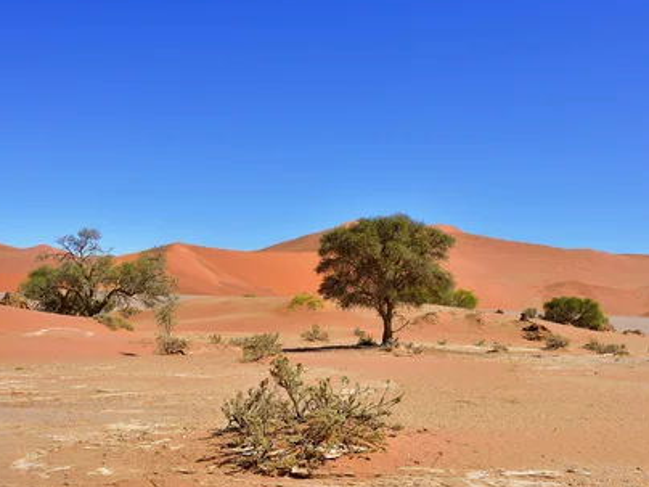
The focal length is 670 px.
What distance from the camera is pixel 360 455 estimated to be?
8.05 metres

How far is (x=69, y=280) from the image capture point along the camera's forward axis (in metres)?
32.7

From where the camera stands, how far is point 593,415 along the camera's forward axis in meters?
11.7

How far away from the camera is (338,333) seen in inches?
1372

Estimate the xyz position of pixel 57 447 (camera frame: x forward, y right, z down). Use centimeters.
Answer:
(855, -331, 254)

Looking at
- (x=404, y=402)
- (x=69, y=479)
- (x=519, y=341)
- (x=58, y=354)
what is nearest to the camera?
(x=69, y=479)

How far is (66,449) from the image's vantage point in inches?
334

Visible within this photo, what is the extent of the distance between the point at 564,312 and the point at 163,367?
100 feet

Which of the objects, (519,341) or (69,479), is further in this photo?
(519,341)

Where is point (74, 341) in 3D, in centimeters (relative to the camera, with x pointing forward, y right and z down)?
(2345, -847, 335)

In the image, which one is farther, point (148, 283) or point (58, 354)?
point (148, 283)

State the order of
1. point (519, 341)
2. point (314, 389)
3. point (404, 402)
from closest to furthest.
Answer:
point (314, 389), point (404, 402), point (519, 341)

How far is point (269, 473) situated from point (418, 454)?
1.98m

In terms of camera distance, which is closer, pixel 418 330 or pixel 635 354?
pixel 635 354

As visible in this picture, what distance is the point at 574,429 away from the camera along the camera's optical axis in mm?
10221

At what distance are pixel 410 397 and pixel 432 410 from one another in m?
1.73

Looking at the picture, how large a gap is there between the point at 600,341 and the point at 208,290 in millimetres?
48182

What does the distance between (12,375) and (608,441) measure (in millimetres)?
13083

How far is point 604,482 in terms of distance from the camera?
7.18 meters

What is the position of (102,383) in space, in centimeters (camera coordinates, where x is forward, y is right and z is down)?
(1511, -488, 309)

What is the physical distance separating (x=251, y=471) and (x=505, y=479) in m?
2.83

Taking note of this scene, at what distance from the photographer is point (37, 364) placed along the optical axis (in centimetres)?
1865

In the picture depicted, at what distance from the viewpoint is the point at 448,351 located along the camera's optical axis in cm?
2661
